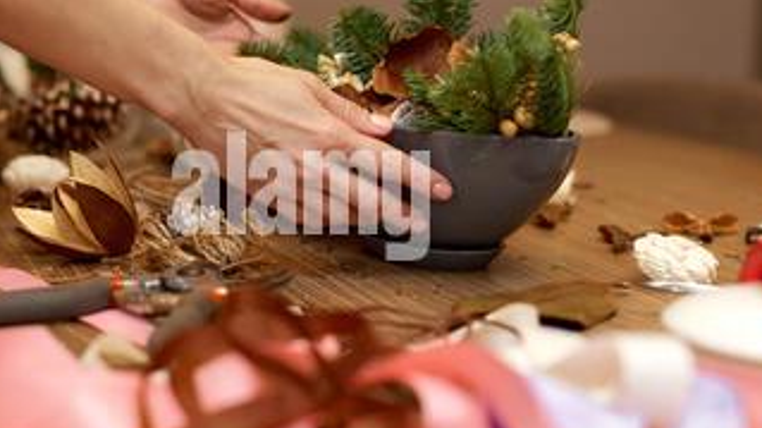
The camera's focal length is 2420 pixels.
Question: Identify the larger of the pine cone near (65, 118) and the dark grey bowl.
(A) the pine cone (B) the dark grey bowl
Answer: (B) the dark grey bowl

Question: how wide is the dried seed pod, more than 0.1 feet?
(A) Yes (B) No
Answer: (A) Yes

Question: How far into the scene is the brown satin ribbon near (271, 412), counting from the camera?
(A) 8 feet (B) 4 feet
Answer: (B) 4 feet

